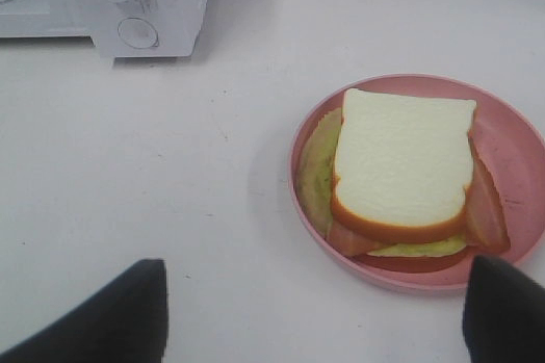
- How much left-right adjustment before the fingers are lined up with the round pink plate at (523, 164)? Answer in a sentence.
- The side offset from the fingertips to the round pink plate at (523, 164) works out to 0.176m right.
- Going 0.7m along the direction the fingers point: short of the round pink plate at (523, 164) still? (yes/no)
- No.
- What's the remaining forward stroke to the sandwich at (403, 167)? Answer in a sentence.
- Depth-wise, along the approach, the sandwich at (403, 167) lies in front of the fingers by 0.248m.
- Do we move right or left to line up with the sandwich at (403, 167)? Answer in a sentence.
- To grasp the sandwich at (403, 167), the jaws have to slide right.
